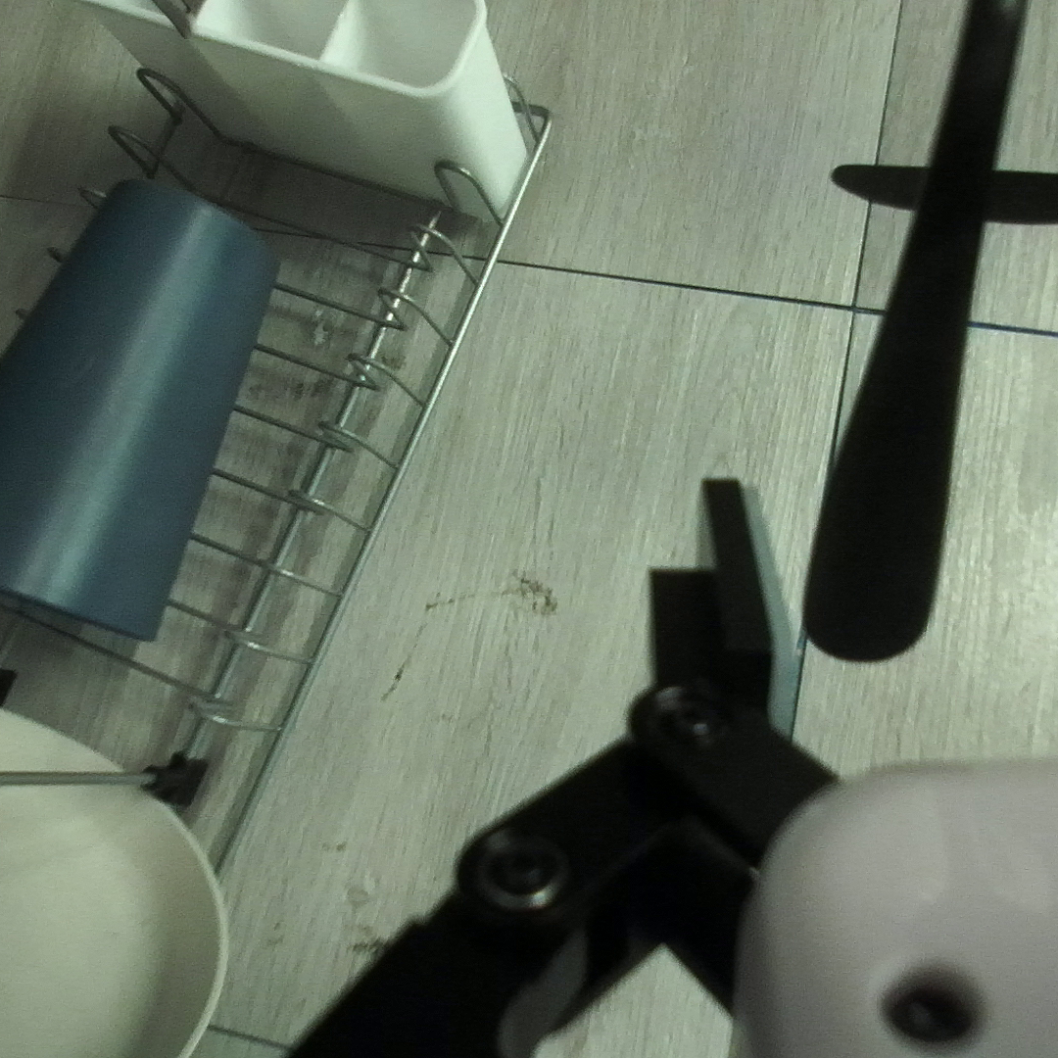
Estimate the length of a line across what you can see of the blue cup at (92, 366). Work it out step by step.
Actual size ≈ 15.1 cm
Edge pixels: (16, 594), (155, 183)
Size in the image = √((155 − 16)² + (594 − 183)²) = 434 px
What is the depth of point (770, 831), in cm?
9.2
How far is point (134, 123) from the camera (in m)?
0.473
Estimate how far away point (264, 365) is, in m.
0.436
